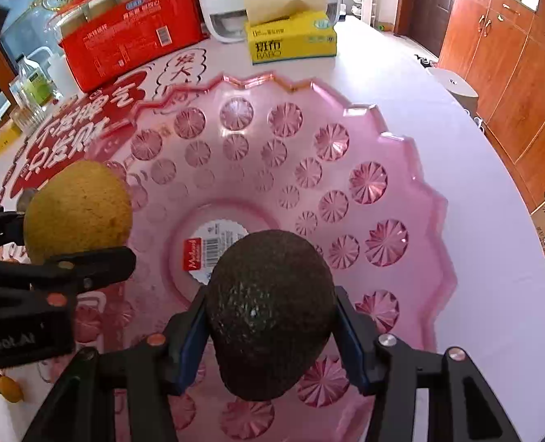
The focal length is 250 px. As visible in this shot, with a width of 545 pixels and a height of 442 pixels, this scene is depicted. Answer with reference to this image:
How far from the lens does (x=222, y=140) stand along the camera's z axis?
0.204 meters

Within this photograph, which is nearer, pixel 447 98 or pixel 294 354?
pixel 294 354

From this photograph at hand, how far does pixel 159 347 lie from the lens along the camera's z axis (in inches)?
2.70

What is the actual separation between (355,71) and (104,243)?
1.185 feet

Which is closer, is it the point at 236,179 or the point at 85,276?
the point at 85,276

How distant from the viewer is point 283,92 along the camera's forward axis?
18.3cm

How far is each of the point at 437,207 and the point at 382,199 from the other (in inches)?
1.48

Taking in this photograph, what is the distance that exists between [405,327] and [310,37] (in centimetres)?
36.8

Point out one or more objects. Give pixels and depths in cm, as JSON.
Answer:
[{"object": "dark avocado", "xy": [270, 312], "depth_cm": 8.2}, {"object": "red carton", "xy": [131, 39], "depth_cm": 33.0}, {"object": "yellow tissue box", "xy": [291, 39], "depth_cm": 28.8}, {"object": "pear", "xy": [78, 211], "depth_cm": 9.1}]

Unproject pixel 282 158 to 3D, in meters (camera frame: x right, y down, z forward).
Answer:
(0.008, -0.049, 0.195)

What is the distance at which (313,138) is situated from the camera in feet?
0.592

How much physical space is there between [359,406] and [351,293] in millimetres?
67

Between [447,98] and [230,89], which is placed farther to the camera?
[447,98]

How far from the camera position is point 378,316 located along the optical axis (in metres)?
0.113

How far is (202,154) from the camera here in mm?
206

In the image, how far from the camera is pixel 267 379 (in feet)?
0.272

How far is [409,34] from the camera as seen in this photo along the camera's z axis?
79.72 inches

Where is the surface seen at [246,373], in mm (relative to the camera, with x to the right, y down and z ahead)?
(-10, 58, 83)
